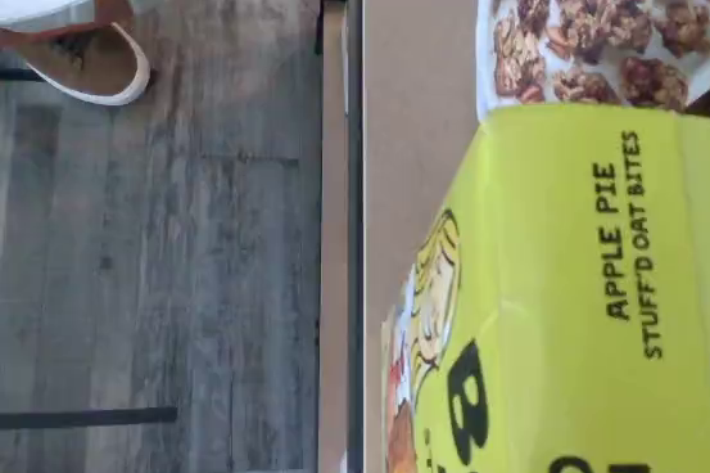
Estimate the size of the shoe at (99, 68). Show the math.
Actual span ≈ 13.0 cm
Edges: (46, 80), (145, 58)
Span in pixels = √((145 − 46)² + (80 − 58)²) = 101 px
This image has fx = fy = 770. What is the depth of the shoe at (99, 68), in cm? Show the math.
Depth = focal length × actual span ÷ span in pixels = 770 × 13.0 ÷ 101 = 99.1 cm
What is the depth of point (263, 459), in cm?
96.3
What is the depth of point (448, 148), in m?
0.305
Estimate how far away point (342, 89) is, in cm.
103.2
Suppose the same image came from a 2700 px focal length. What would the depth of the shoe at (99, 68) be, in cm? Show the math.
Depth = focal length × actual span ÷ span in pixels = 2700 × 13.0 ÷ 101 = 347.5 cm
